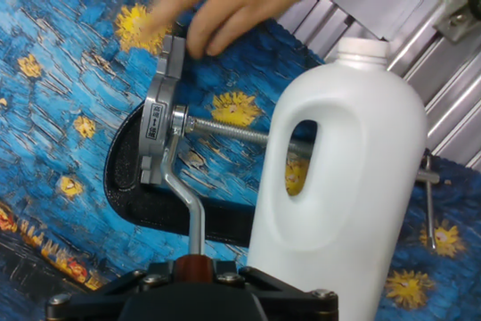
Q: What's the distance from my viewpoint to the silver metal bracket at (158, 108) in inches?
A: 13.2 in.
